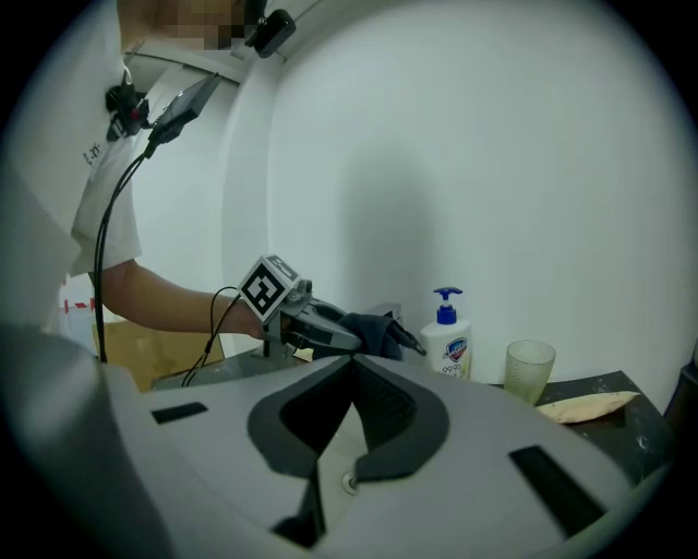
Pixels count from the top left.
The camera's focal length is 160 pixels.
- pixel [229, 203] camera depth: 0.543 m
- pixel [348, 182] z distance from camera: 0.421 m
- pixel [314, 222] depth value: 0.501 m
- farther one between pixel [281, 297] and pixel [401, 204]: pixel [401, 204]
